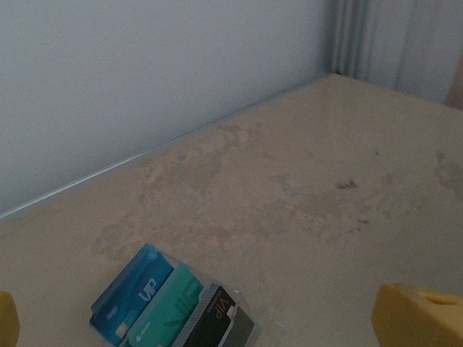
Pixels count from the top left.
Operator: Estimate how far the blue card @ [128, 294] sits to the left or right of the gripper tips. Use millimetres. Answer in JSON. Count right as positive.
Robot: {"right_mm": -56}
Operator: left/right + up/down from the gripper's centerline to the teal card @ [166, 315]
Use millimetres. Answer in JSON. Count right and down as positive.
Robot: {"right_mm": -21, "down_mm": 184}
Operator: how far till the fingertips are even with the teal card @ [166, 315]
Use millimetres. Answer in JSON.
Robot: {"estimate_mm": 162}
